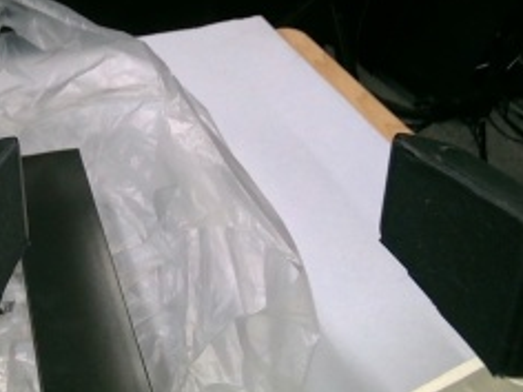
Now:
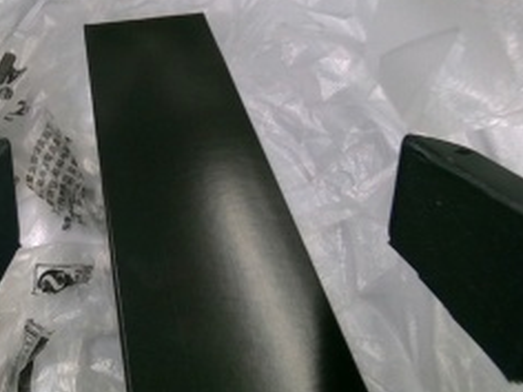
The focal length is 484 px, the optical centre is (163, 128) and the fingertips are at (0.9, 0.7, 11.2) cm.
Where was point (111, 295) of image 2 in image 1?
[26, 318]
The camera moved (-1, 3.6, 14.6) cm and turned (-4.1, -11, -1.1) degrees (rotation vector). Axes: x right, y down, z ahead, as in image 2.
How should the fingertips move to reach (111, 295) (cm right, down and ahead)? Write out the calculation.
In image 1: (26, 318)
Lens distortion: small
With the camera's turn undone = (26, 318) rotated by (4.1, 11, 1.1) degrees = (121, 272)
Disparity in y = 272 - 295 = -23 px
Pixels from centre = 272 - 128 = 144 px
Depth = (focal length * move down - pixels from centre * move ahead) / disparity = (484 * 3.6 - 144 * 14.6) / (-23) = (1742.4 - 2102.4) / (-23) = -360 / (-23) = 15.7 cm
Right of the camera = (x - centre x) * depth / focal length = (111 - 163) * 15.7 / 484 = -1.7 cm
Down from the camera = (y - centre y) * depth / focal length = (295 - 128) * 15.7 / 484 = 5.4 cm
From the fingertips = (right, down, depth) - fingertips = (-1.7, 5.4, 15.7) - (0.9, 0.7, 11.2) = (-2.6, 4.7, 4.5) cm
Would the fingertips close on that exact spot? no
